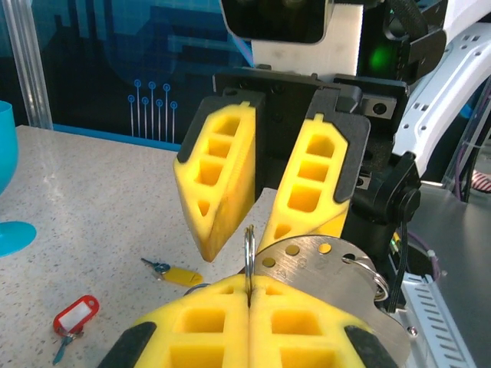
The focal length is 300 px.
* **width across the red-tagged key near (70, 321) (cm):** 2.2
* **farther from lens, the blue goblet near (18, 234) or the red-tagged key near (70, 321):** blue goblet
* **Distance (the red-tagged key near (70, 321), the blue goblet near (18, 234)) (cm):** 18.2
